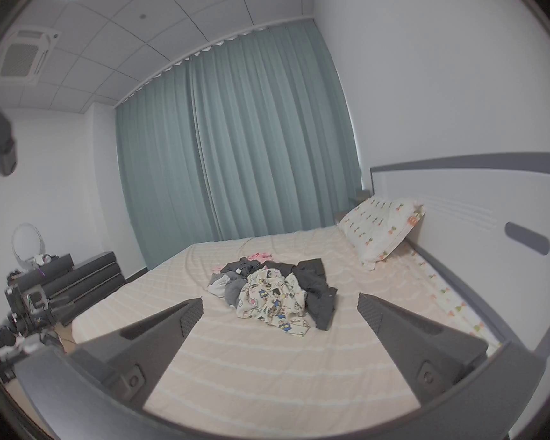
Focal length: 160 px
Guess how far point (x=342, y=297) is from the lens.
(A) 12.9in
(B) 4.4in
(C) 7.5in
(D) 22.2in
D
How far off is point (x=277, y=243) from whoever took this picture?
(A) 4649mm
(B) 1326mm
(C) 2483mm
B
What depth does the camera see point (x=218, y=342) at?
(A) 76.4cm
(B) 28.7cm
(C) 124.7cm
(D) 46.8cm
D
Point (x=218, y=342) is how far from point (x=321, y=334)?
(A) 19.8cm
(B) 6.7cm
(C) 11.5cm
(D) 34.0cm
D
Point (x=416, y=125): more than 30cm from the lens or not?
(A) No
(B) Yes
B
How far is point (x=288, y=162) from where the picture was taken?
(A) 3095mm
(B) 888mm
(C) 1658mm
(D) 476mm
C
